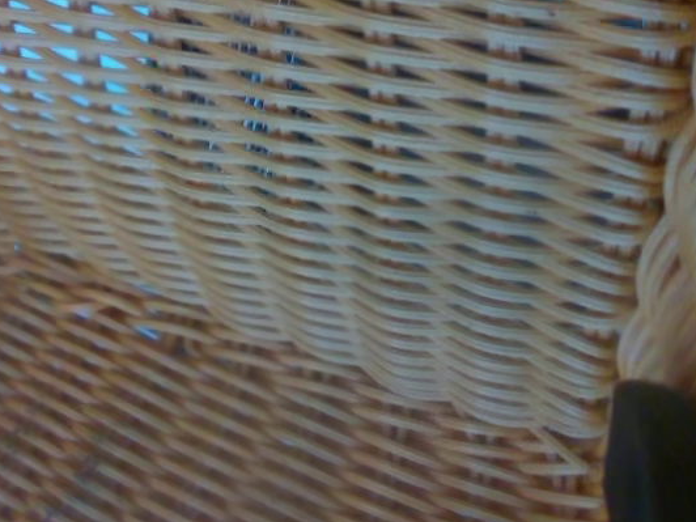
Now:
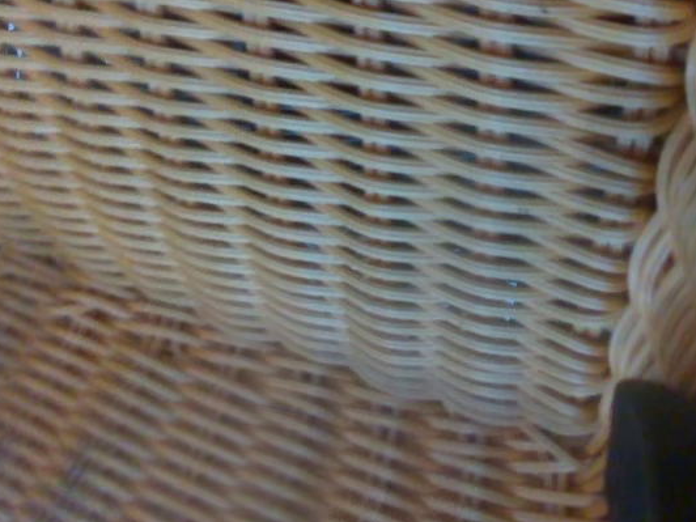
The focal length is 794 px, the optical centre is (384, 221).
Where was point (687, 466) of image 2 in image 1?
on the gripper
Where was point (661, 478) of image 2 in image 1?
on the gripper
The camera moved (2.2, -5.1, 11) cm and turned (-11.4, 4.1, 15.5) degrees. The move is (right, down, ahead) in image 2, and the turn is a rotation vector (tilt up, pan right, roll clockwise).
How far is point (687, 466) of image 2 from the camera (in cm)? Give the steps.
Same point in image 1: it moves with the camera, so can't triangulate
Depth by eye ≈ 9.7 cm
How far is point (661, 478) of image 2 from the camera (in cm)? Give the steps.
Same point in image 1: it moves with the camera, so can't triangulate
Depth by eye ≈ 9.4 cm
